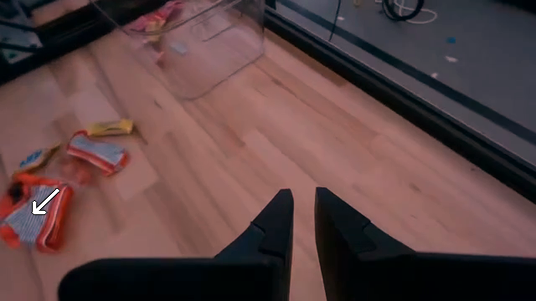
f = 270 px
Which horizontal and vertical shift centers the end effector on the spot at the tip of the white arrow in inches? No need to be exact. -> Move the gripper 9 inches left and 4 inches down.
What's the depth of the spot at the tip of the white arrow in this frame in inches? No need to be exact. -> Approximately 10 inches.
